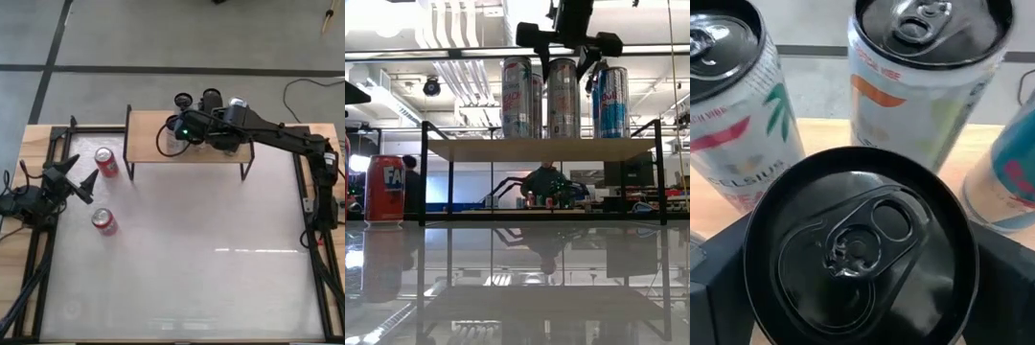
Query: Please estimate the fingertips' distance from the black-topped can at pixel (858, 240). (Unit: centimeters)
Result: 2.9 cm from the fingertips.
